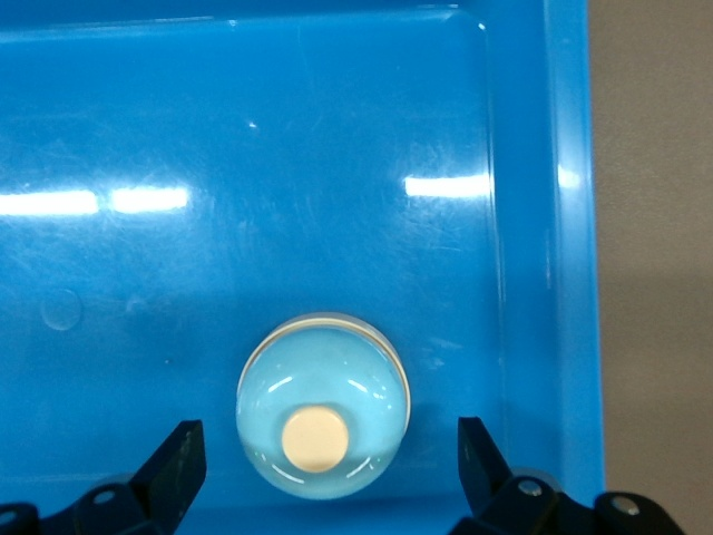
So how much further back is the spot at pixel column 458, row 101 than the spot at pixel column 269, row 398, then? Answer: Depth difference is 30mm.
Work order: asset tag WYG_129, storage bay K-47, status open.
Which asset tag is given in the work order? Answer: WYG_129
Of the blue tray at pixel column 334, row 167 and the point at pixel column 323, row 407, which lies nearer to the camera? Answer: That's the point at pixel column 323, row 407.
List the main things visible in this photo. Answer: blue tray, round pale-blue object, black gripper fingers, brown surface
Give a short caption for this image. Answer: Pale-blue rounded object in a blue tray
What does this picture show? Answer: A glossy, round pale-blue object with a cream circle and rim sits in a shiny blue tray, with two black gripper fingers at the bottom edge of the view.
